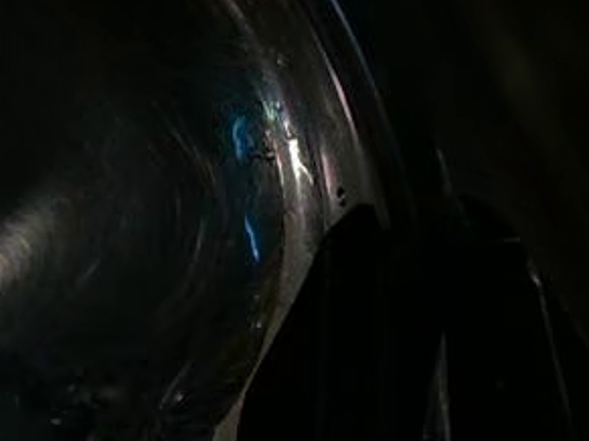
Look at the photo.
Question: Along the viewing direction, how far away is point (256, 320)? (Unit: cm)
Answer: 12.4

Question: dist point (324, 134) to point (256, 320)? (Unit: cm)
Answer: 3.3

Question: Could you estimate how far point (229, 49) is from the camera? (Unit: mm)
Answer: 114

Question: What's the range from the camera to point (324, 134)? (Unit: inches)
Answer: 4.2

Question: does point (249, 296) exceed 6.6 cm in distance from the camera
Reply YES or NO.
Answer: YES.

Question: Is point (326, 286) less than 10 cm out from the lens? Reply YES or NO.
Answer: YES.

